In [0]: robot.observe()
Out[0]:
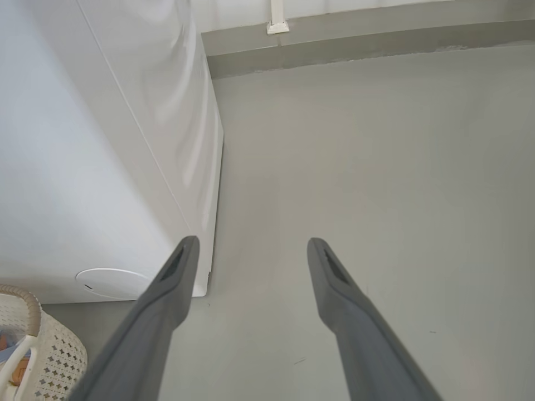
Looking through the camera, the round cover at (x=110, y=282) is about 34cm away.
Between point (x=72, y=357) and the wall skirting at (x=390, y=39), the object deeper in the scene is the wall skirting at (x=390, y=39).
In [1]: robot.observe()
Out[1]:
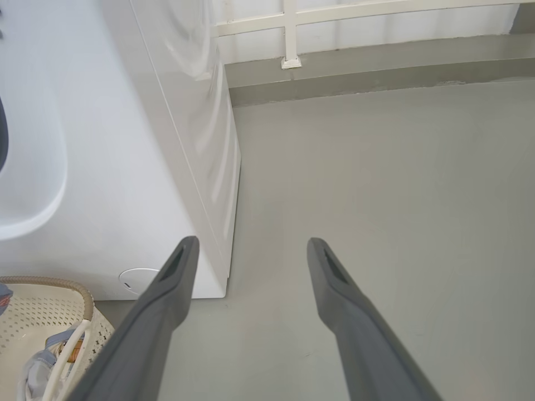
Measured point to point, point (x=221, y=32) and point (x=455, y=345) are 99cm apart.
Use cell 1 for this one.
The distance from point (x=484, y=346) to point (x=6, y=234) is 66cm.
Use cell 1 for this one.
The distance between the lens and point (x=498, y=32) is 100cm.
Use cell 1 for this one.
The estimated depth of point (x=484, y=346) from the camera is 39cm.
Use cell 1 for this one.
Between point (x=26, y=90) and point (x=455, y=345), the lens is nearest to point (x=26, y=90).
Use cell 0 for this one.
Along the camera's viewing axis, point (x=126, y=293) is 37cm out.
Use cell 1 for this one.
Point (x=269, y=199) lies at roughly 64cm from the camera.
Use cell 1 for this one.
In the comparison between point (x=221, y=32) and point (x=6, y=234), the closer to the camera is point (x=6, y=234).
